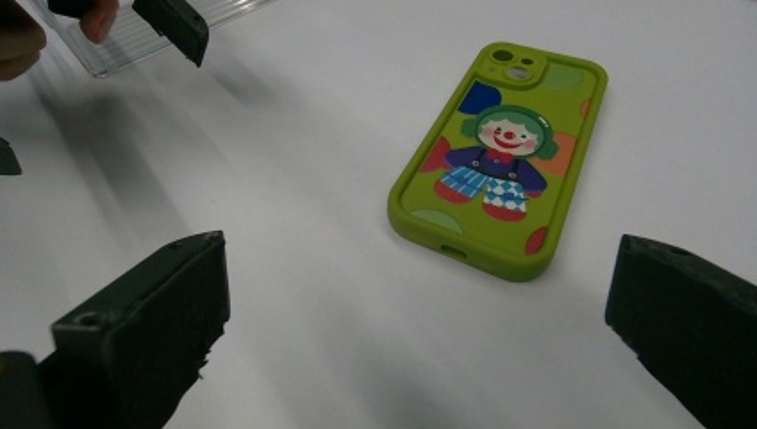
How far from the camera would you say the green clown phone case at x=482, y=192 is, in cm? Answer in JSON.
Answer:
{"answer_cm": 17.9}
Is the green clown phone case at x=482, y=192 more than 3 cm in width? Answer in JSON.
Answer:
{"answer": true}
